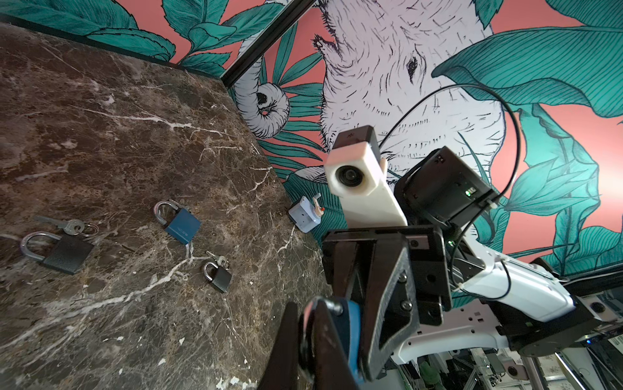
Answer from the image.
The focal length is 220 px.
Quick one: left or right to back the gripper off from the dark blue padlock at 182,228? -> right
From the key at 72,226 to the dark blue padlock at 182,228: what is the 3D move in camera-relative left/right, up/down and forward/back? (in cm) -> right 7.2 cm, down 1.8 cm and forward 9.5 cm
